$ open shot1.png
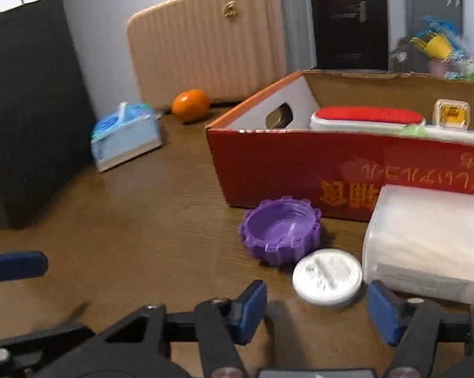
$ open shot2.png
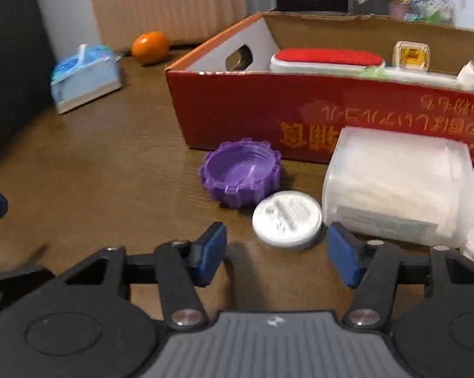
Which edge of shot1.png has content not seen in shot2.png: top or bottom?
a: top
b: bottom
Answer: a
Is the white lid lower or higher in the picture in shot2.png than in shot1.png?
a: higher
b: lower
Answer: a
